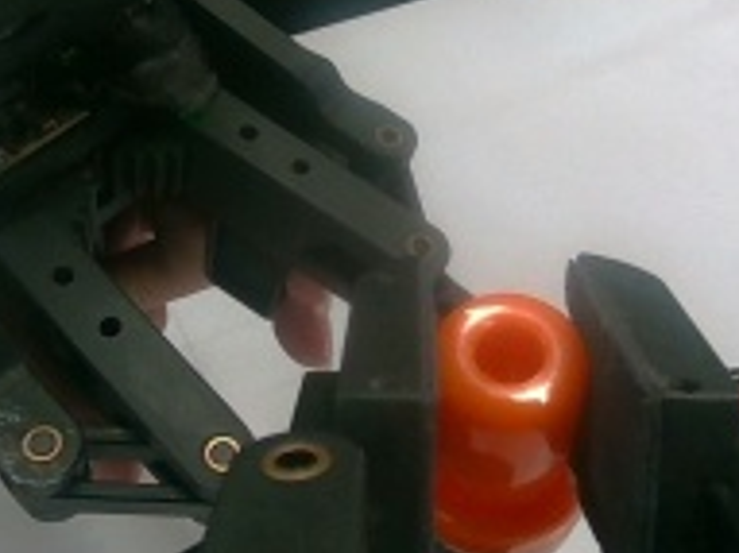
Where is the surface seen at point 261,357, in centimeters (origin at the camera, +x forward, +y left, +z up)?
(29.2, 3.6, -2.8)

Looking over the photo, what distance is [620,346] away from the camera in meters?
0.080

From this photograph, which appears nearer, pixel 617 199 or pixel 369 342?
pixel 369 342

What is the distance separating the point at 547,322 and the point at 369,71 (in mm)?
390

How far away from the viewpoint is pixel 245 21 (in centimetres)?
14.6

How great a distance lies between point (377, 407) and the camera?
0.243 ft

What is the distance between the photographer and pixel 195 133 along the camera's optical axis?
0.445ft

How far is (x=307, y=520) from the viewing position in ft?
0.203

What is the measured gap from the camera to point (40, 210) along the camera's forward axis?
125 mm

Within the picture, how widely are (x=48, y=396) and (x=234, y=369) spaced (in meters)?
0.175

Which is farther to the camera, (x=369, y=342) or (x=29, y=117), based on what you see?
(x=29, y=117)

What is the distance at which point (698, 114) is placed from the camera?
380 millimetres

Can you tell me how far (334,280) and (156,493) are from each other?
4.7 cm

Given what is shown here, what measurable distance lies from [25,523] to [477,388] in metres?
0.204

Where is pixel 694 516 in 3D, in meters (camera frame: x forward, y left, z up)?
(0.073, -0.029, -0.021)

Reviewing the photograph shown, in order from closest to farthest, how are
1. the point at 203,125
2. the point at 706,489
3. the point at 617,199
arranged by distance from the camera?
the point at 706,489, the point at 203,125, the point at 617,199

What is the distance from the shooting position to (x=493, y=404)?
0.089 meters

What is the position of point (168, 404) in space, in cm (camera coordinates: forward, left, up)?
(11.4, 2.6, -1.7)

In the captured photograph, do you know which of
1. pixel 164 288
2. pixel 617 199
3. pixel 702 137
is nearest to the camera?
pixel 164 288

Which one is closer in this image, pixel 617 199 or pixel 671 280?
pixel 671 280

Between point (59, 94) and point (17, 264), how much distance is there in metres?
0.026

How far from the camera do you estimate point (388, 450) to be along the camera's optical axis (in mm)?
74

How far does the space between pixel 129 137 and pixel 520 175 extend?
0.812 ft
